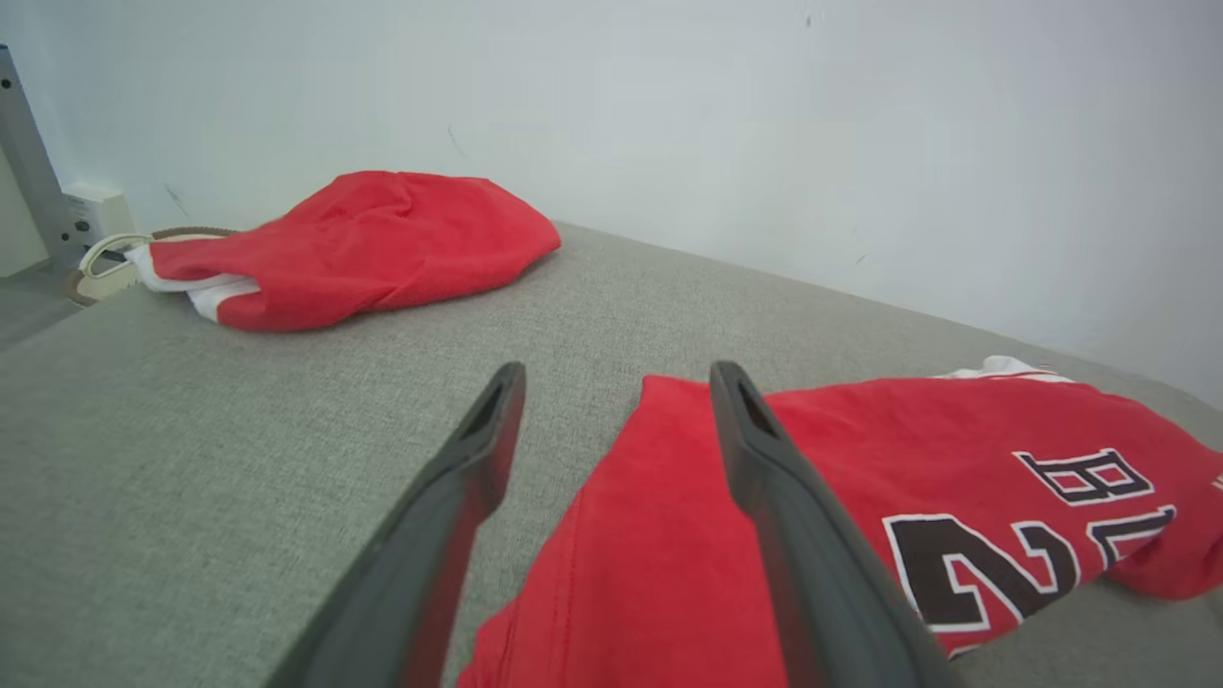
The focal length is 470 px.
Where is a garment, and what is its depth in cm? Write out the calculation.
Position in the image: (401, 240)
Opposite edges: (154, 290), (531, 207)
Span in pixels = sqrt((531 - 154)^2 + (290 - 207)^2) = 386 px
True span ≈ 23.8 cm
Depth = focal length * true span / span in pixels = 470 * 23.8 / 386 = 29.0 cm
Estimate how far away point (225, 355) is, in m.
0.225
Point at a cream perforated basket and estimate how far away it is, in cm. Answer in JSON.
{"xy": [91, 285], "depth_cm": 56.8}
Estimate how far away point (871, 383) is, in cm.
25.0
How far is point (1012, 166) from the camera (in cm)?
54.6
